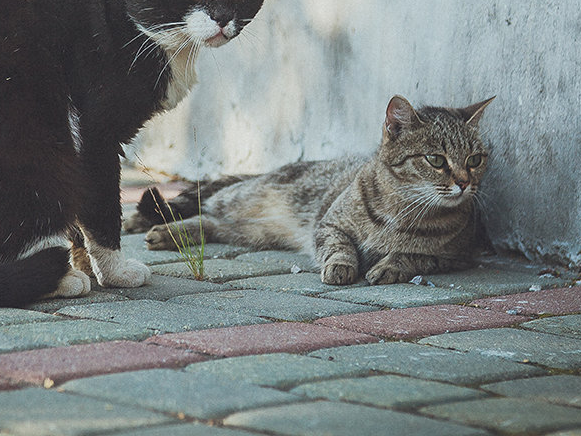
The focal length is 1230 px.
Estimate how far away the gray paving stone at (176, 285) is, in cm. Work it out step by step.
Opposite edges: (110, 290), (229, 287)
Physical size ≈ 38.6 cm
Size in pixels = √((229 - 110)² + (290 - 287)²) = 119 px
Distance from the camera = focal length · physical size / size in pixels = 1230 · 38.6 / 119 = 399.0 cm
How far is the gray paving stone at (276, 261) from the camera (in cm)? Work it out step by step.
Opposite edges: (235, 259), (313, 260)
Physical size ≈ 29.1 cm
Size in pixels = √((313 - 235)² + (260 - 259)²) = 78 px
Distance from the camera = focal length · physical size / size in pixels = 1230 · 29.1 / 78 = 458.9 cm
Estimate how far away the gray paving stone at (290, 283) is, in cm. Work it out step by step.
Opposite edges: (231, 280), (336, 289)
Physical size ≈ 35.5 cm
Size in pixels = √((336 - 231)² + (289 - 280)²) = 105 px
Distance from the camera = focal length · physical size / size in pixels = 1230 · 35.5 / 105 = 415.9 cm
